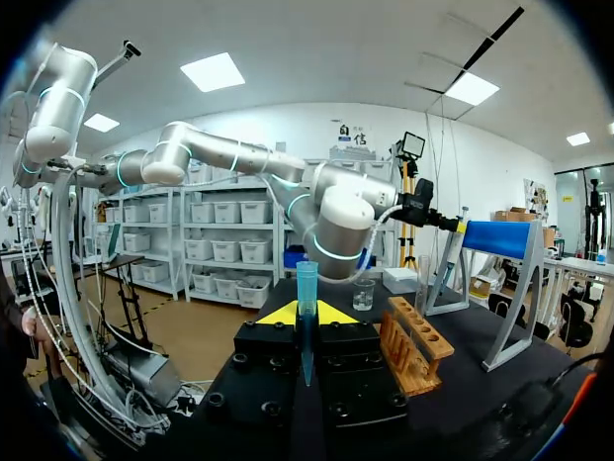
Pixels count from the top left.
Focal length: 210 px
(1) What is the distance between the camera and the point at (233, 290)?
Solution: 6.8 feet
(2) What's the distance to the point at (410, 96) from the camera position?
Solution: 6.7 feet
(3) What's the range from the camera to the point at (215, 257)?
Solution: 7.0 feet
